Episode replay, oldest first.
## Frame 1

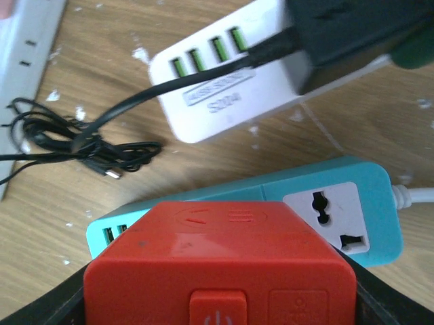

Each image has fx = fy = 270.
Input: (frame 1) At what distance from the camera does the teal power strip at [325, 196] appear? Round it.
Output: The teal power strip at [325, 196] appears at a camera distance of 12cm.
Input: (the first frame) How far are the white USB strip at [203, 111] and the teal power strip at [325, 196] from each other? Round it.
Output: The white USB strip at [203, 111] and the teal power strip at [325, 196] are 7cm apart.
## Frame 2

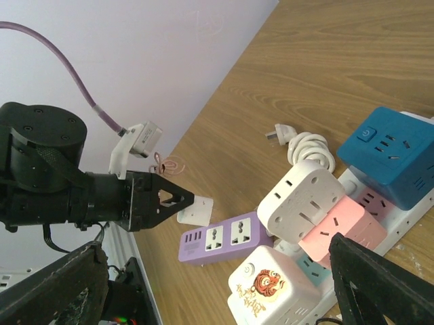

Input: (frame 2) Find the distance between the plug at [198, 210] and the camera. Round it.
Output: The plug at [198, 210] lies at roughly 38cm from the camera.
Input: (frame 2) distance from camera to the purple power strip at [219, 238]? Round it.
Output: Looking through the camera, the purple power strip at [219, 238] is about 38cm away.
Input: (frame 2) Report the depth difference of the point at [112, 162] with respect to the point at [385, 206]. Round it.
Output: With the point at [385, 206] set to zero depth, the point at [112, 162] sits at 7cm.
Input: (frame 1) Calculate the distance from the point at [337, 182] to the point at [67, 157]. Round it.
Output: The Euclidean distance from the point at [337, 182] to the point at [67, 157] measures 13cm.
